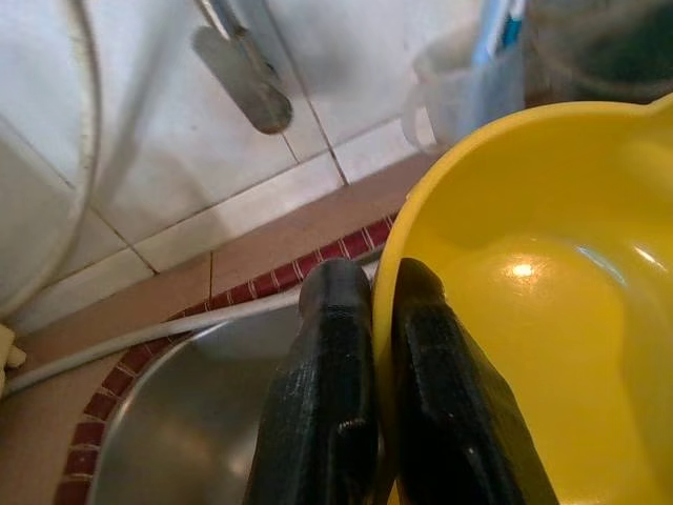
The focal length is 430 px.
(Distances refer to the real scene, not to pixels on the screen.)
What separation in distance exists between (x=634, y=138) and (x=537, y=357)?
2.76 inches

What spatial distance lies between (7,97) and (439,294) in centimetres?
32.6

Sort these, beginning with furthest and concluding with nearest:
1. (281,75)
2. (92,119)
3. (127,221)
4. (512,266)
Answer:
(127,221)
(281,75)
(92,119)
(512,266)

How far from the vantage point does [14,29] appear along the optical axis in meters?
0.256

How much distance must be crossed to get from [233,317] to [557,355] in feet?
0.763

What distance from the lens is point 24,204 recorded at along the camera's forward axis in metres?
0.322

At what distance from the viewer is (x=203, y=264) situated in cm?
37.3

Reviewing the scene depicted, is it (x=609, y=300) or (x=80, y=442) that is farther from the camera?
(x=80, y=442)

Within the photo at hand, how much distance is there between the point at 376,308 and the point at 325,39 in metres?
0.273

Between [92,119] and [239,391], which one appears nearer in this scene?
[92,119]

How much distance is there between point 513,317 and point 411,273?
68 millimetres

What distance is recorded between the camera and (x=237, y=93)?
23.1 centimetres

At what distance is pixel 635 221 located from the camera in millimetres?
132

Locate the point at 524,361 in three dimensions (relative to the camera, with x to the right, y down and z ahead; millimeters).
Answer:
(59, 35, 134)

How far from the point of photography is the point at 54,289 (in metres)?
0.373

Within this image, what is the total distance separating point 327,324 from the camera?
71 millimetres

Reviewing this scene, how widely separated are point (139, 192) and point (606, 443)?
33.7cm

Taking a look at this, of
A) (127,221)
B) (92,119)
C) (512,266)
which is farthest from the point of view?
(127,221)

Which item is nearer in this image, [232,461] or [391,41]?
[391,41]

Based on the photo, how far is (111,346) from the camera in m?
0.328

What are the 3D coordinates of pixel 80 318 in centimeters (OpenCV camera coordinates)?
(-23.4, 5.9, 38.1)

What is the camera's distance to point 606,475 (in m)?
0.131

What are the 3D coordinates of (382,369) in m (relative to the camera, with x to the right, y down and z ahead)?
(0.008, 0.021, 0.075)
